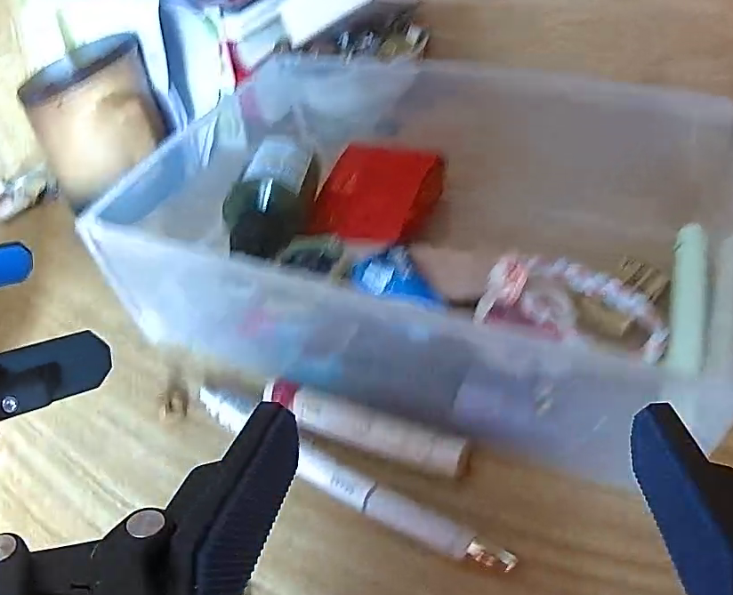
Q1. Which one is more distant from the lens: the spot at pixel [350, 559] or the spot at pixel [63, 363]?
A1. The spot at pixel [350, 559]

Q2. Given 0.19 m, is the spot at pixel [728, 380] nearer the camera than that?
A2. Yes

Q3. Say the depth of the spot at pixel [449, 274]. Give it in m.
A3. 0.240 m

